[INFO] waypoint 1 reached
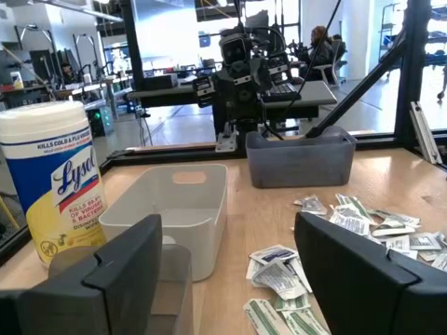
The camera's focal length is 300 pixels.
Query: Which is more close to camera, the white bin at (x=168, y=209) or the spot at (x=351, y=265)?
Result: That would be the spot at (x=351, y=265).
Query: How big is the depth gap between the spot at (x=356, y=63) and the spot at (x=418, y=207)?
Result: Looks like 4367 mm.
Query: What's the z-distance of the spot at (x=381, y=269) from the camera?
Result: The camera is 67 mm from the spot at (x=381, y=269).
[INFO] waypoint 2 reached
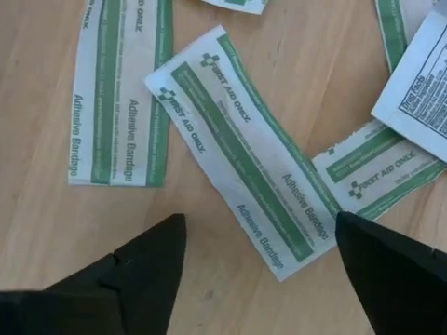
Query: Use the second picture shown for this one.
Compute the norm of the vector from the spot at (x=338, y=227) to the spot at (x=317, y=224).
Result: Somewhere around 8 mm.
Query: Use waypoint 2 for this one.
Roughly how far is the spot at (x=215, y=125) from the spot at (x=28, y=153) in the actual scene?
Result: Straight line: 68 mm.
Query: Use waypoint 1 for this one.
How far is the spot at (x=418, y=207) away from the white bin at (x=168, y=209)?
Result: Estimated: 390 mm.
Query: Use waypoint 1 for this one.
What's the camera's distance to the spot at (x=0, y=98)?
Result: Around 3989 mm.
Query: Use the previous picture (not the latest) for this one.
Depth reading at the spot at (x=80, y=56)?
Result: That's 4855 mm.
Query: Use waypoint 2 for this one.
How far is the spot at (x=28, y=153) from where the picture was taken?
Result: Close to 109 mm.
